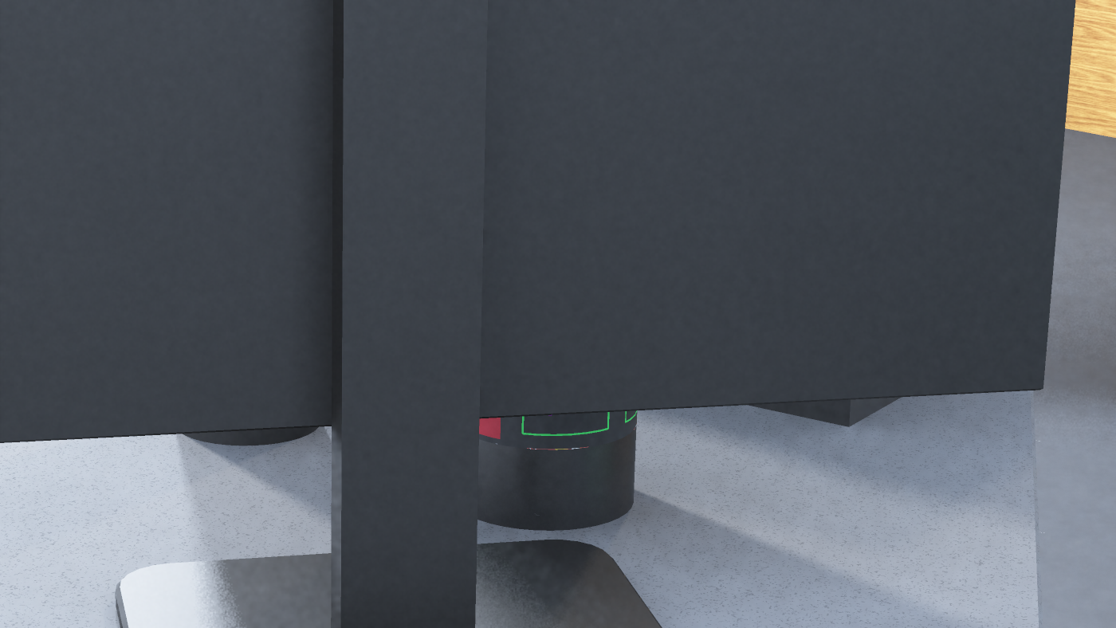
Ranking pixel (x=776, y=516) and pixel (x=125, y=392) by depth, the farther comes out as pixel (x=776, y=516).
Pixel (x=584, y=520) sits 121.4 centimetres from the camera.
The Euclidean distance from pixel (x=776, y=516) to pixel (x=255, y=575) measures 26.2 centimetres.
